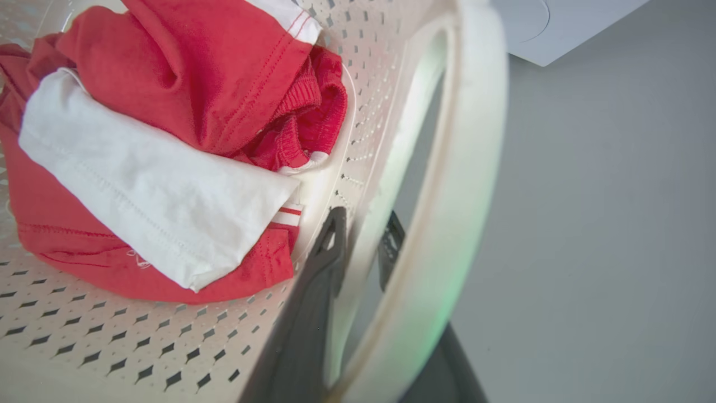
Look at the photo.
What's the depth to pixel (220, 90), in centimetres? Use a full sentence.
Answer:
From the lens, pixel (220, 90) is about 17.1cm away.
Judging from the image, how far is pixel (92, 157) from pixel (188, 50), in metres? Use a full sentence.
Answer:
The estimated distance from pixel (188, 50) to pixel (92, 157) is 0.085m.
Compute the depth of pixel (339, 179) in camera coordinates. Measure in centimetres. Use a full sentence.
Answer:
Pixel (339, 179) lies at roughly 20.9cm from the camera.
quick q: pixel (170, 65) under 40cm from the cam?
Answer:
yep
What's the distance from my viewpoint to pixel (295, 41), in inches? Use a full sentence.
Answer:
From the lens, pixel (295, 41) is about 6.9in away.
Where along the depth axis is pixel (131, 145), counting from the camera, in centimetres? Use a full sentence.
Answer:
In this image, the depth of pixel (131, 145) is roughly 15.7cm.
